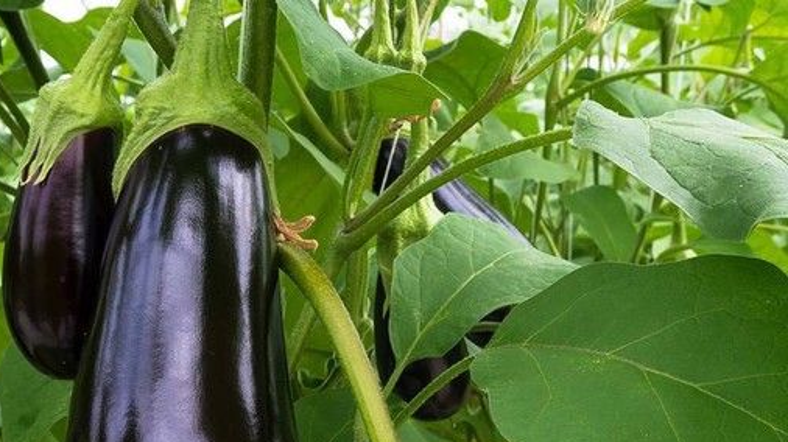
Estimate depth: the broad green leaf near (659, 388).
Looks like 28.2 in.
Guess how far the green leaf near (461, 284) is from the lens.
The camera is 32.1 in from the green leaf near (461, 284).
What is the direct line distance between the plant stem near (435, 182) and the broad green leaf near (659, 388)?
The distance is about 5.5 in.
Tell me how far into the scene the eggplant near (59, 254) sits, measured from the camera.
It's about 29.3 in away.
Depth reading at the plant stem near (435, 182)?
It's about 29.9 in away.
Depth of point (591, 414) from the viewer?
It's about 28.0 in away.
